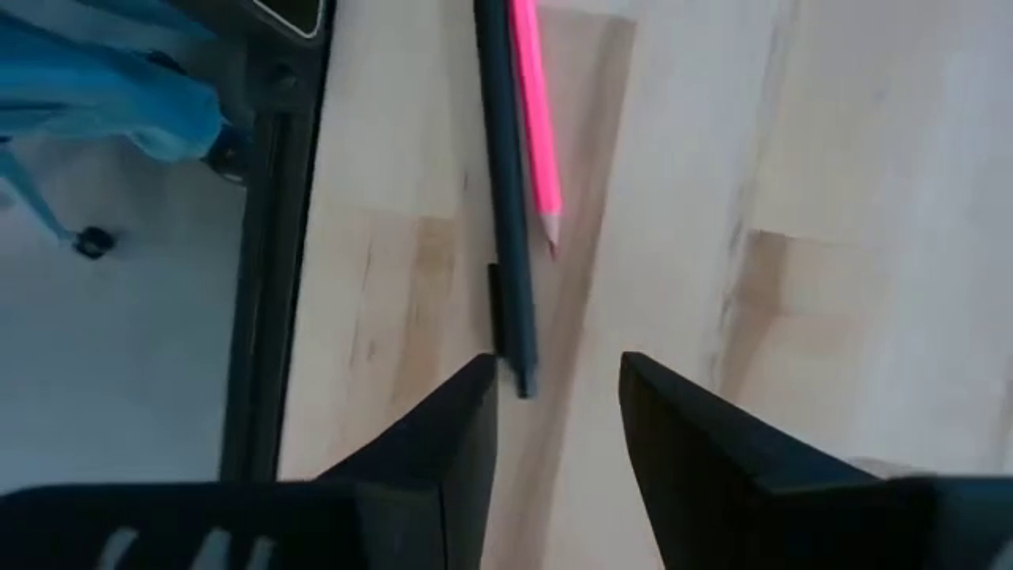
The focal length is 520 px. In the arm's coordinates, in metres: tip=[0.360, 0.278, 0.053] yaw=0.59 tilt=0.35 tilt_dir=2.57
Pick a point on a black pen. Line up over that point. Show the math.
Black pen: pixel (512, 300)
Going straight down, the gripper lands at: (575, 338)
Gap right in the picture ≈ -0.020 m
Gap up in the picture ≈ 0.012 m
Picture right, in the arm's axes = (cos(yaw), sin(yaw)) = (cos(0.59), sin(0.59)) = (0.831, 0.556)
Picture up, in the arm's axes = (-sin(yaw), cos(yaw)) = (-0.556, 0.831)
Move = gap right × picture right + gap up × picture up = -0.020 × (0.831, 0.556) + 0.012 × (-0.556, 0.831) = (-0.023, -0.001) m
New position = tip + move = (0.360, 0.278) + (-0.023, -0.001) = (0.337, 0.277) m
Length of the move = √((-0.023)² + (-0.001)²) = 0.023 m
Already lined up (within 0.02 m)? 0.023 ≥ 0.02, so no
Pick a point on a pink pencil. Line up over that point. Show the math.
Pink pencil: pixel (550, 181)
Going straight down, the gripper lands at: (575, 338)
Gap right in the picture ≈ -0.008 m
Gap up in the picture ≈ 0.049 m
Picture right, in the arm's axes = (cos(yaw), sin(yaw)) = (cos(0.59), sin(0.59)) = (0.831, 0.556)
Picture up, in the arm's axes = (-sin(yaw), cos(yaw)) = (-0.556, 0.831)
Move = gap right × picture right + gap up × picture up = -0.008 × (0.831, 0.556) + 0.049 × (-0.556, 0.831) = (-0.034, 0.036) m
New position = tip + move = (0.360, 0.278) + (-0.034, 0.036) = (0.326, 0.314) m
Length of the move = √((-0.034)² + 0.036²) = 0.050 m
Already lined up (within 0.02 m)? 0.050 ≥ 0.02, so no
